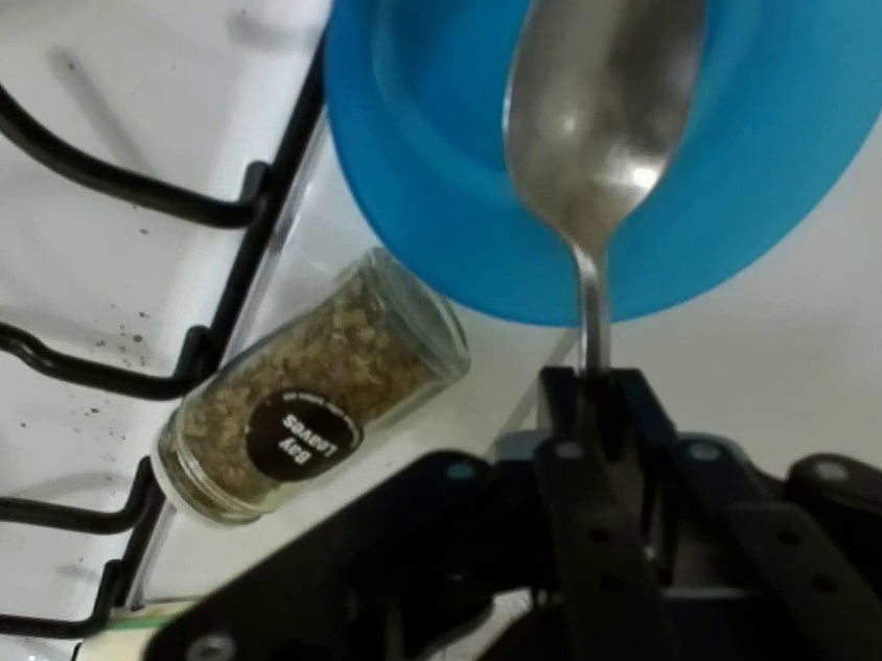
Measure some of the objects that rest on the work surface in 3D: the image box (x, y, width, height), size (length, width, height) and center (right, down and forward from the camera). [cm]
- glass spice jar: [153, 249, 316, 274], [9.3, 3.7, 5.1], [-4.0, 1.2, 22.3] cm

